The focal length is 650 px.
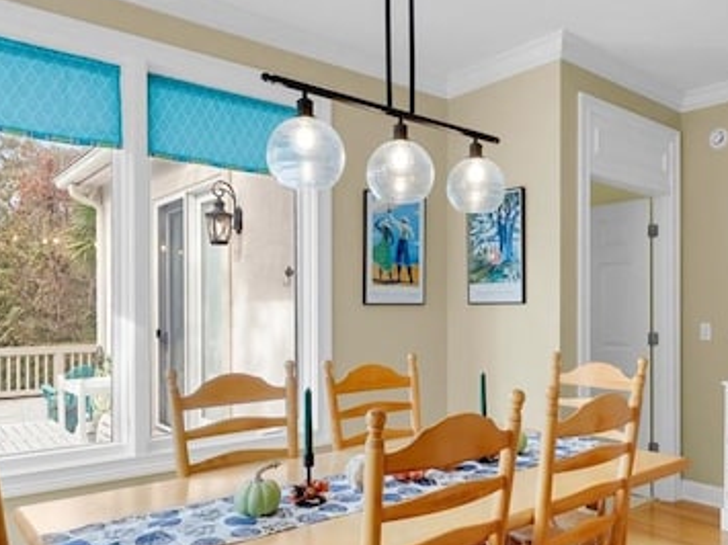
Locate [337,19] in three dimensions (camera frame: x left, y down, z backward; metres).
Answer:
(0.11, -1.24, -3.30)

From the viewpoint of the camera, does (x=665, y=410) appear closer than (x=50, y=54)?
No

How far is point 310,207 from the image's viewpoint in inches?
141

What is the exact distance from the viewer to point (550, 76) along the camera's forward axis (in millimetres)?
3423

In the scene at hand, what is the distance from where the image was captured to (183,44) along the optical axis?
10.5 ft

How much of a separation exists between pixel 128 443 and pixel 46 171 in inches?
49.0

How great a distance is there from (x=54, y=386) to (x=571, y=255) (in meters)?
2.56

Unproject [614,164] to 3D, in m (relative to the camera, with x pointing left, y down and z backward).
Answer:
(-1.47, -0.63, -3.67)

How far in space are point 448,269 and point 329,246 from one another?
0.85m

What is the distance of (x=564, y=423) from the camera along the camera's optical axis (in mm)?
1561

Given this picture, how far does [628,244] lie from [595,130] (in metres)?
1.09

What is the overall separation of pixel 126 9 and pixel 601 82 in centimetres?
245

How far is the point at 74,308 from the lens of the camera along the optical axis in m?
3.07

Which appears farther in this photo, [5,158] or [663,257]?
[663,257]

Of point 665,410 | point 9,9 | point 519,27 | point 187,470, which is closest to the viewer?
point 187,470

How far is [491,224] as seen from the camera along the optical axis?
3.74 m

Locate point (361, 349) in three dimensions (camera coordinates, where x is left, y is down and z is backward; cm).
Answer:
(0, 44, -367)

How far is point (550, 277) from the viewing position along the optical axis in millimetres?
3400

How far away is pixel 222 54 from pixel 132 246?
104 cm

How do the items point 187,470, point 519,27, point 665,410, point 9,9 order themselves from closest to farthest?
point 187,470 < point 9,9 < point 519,27 < point 665,410

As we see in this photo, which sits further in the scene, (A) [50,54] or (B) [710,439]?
(B) [710,439]

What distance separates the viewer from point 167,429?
3.36 meters

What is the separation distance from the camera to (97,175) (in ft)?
10.3
